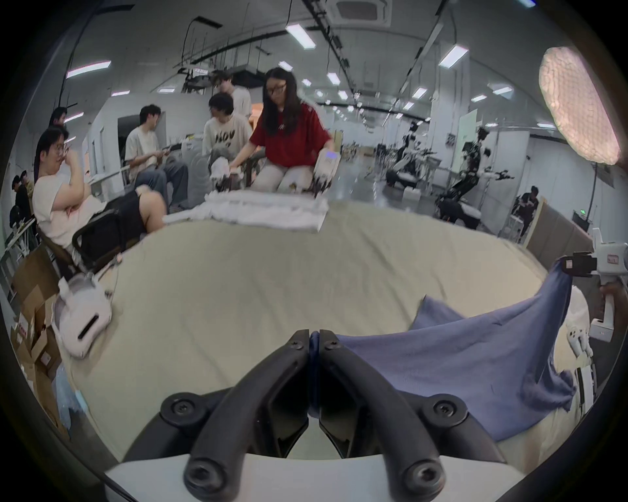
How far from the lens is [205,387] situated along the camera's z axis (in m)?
0.189

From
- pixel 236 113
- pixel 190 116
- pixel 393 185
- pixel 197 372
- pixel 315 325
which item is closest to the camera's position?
pixel 197 372

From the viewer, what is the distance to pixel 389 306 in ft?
1.144

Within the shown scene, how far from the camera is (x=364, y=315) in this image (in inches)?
12.95

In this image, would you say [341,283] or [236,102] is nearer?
[341,283]

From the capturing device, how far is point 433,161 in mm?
3123

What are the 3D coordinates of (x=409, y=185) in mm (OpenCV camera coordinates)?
(1988, -1371, 3382)

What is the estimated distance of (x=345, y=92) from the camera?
520.9cm

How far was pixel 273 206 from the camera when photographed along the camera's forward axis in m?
0.780

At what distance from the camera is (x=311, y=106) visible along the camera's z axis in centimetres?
96.4

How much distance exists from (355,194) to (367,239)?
2.632 meters

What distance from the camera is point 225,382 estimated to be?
203 mm

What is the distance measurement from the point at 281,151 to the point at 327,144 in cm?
31.9

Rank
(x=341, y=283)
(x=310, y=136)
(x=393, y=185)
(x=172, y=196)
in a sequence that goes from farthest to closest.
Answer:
(x=393, y=185)
(x=172, y=196)
(x=310, y=136)
(x=341, y=283)

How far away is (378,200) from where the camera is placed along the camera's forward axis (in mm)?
2833

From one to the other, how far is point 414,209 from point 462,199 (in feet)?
2.692

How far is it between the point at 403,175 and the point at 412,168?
2.348ft

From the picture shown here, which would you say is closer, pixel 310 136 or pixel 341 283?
pixel 341 283

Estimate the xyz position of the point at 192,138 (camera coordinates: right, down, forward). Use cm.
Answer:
(-145.3, -135.4, 163.0)

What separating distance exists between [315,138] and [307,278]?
1.031m

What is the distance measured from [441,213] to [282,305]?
275.2 cm

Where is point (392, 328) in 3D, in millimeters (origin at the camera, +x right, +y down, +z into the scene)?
(142, 141, 304)

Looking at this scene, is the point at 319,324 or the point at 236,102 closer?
the point at 319,324
